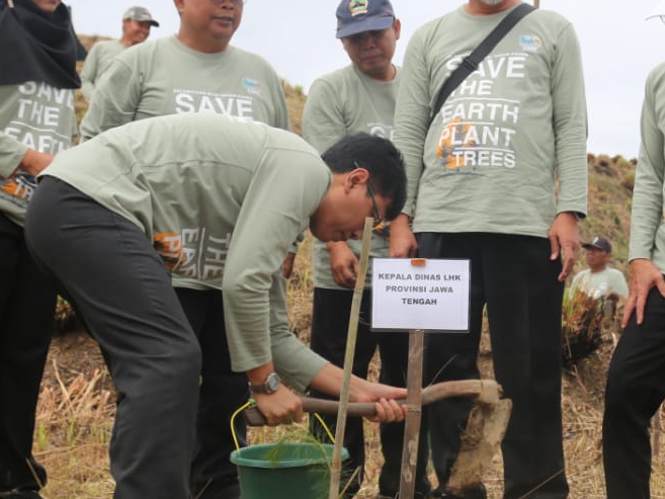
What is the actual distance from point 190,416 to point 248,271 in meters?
0.46

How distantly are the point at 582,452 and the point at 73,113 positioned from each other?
3.89 m

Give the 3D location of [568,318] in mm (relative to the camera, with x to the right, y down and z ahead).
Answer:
(2013, 589, 9555)

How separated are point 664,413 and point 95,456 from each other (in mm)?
5200

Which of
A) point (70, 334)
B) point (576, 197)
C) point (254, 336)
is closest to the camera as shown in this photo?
point (254, 336)

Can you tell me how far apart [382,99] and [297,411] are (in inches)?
83.5

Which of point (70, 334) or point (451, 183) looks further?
point (70, 334)

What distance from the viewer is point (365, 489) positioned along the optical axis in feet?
17.8

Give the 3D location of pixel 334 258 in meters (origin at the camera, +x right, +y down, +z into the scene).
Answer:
(0.01, 0.04, 4.73)

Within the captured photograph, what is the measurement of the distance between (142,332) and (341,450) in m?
0.82

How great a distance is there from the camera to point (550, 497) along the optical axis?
432 centimetres

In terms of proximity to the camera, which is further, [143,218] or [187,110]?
[187,110]

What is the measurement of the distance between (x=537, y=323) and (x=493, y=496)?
131 cm

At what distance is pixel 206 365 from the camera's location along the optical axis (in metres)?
4.33

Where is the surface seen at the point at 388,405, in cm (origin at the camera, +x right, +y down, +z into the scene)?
(18, 50, 365)

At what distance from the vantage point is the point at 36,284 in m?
4.40

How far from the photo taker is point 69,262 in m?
3.40

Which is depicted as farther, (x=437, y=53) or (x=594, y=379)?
(x=594, y=379)

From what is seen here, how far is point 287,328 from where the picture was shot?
3.85 metres

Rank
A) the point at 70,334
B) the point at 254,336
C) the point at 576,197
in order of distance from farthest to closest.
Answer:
the point at 70,334 → the point at 576,197 → the point at 254,336

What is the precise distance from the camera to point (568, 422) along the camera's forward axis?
8.29 meters

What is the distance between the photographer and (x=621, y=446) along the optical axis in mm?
4054

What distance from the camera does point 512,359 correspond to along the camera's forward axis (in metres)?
4.31
